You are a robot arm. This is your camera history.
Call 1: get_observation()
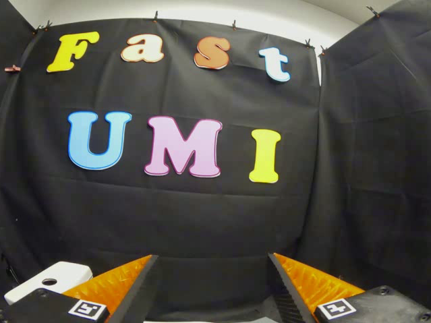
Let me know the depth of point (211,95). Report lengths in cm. It's 105.1cm away.
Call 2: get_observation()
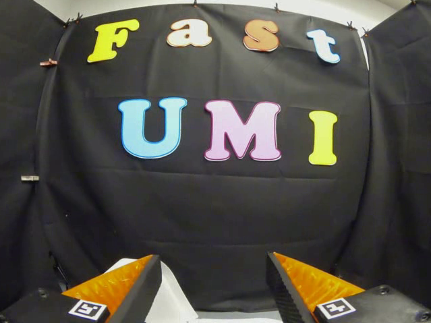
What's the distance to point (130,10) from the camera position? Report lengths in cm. About 96.8cm from the camera.
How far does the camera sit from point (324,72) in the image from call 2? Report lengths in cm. It's about 99.4cm away.
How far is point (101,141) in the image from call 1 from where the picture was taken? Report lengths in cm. 91.2cm.
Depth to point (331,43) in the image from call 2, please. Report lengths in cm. Around 98.7cm.
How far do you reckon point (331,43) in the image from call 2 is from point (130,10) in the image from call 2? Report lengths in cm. It comes to 122.6cm.
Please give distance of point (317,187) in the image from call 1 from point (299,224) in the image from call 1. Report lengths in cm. Close to 24.8cm.
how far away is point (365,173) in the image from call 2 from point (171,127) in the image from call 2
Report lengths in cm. Around 104.3cm, point to point.
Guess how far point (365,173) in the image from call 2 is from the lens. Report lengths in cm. The depth is 100.2cm.
